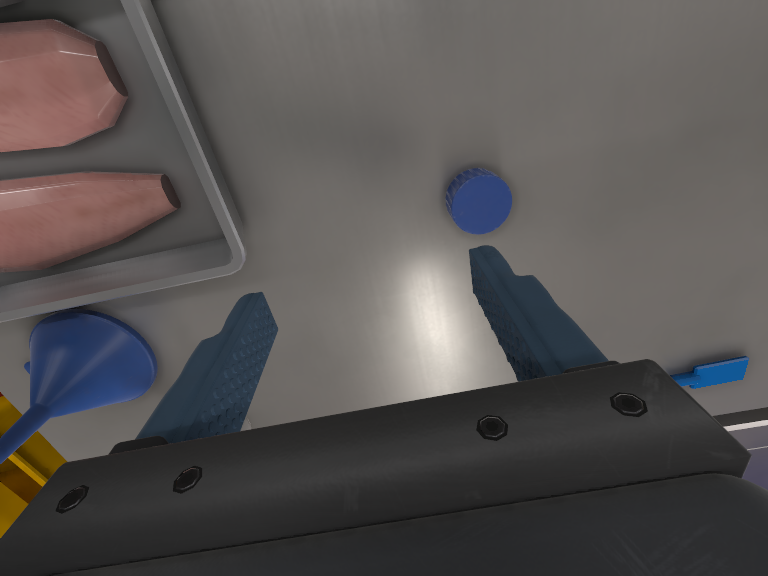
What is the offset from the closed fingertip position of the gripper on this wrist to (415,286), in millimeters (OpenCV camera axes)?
(36, -3, 190)

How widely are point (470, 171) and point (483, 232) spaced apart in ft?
0.159

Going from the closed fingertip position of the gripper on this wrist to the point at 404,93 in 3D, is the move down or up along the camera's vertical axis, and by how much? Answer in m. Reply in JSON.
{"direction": "up", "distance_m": 0.143}

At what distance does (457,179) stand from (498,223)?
0.047 metres

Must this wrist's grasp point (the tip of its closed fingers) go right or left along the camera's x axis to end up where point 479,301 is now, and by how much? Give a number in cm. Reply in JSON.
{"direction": "right", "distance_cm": 4.3}

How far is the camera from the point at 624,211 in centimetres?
31.4

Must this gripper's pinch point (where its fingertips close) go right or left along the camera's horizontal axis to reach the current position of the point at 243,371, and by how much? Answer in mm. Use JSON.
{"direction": "left", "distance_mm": 40}

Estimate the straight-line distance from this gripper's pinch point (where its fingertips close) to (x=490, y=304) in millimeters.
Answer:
52

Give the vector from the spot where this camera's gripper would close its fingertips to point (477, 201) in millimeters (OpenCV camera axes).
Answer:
(78, -67, 127)

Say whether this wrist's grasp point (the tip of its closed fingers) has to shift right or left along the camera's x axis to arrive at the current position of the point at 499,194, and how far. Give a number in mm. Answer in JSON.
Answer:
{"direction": "right", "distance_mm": 94}

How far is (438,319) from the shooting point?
14.21 inches

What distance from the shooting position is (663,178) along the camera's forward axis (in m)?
0.301

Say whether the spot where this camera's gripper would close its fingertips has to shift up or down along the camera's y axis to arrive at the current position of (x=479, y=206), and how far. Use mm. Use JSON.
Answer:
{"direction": "up", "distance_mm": 64}

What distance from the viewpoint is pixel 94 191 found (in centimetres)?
27.4

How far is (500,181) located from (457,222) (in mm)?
43

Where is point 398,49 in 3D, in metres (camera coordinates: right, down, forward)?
(0.010, -0.166, 0.254)

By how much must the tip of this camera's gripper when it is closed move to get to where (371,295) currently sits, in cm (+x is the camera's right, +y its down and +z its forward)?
(-0.6, 0.6, 19.3)

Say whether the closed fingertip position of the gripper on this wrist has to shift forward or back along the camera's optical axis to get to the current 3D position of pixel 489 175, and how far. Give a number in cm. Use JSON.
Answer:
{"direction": "forward", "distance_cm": 11.8}

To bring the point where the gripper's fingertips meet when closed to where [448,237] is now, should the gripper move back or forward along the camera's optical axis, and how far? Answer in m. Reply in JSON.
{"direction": "forward", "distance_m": 0.168}

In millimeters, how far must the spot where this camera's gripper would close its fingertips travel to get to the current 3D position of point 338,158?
171
